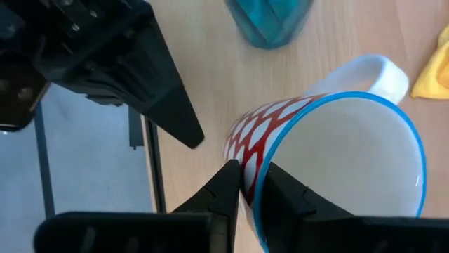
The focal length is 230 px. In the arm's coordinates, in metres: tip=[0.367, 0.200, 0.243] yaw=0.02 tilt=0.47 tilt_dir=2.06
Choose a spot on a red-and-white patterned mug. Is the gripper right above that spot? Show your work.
Red-and-white patterned mug: at (339, 137)
Where the gripper would land: (263, 156)
Offset right in the image ≈ 0.044 m
Offset up in the image ≈ 0.015 m
Image right, in the arm's axes = (cos(yaw), sin(yaw)) = (cos(0.02), sin(0.02)) = (1.000, 0.020)
Image up, in the arm's axes = (-sin(yaw), cos(yaw)) = (-0.020, 1.000)
Move = offset right × image right + offset up × image up = 0.044 × (1.000, 0.020) + 0.015 × (-0.020, 1.000) = (0.044, 0.016) m
Goal = tip + move = (0.367, 0.200) + (0.044, 0.016) = (0.411, 0.216) m
Length of the move = √(0.044² + 0.016²) = 0.047 m
Lined up (within 0.02 m)? 0.047 ≥ 0.02, so no
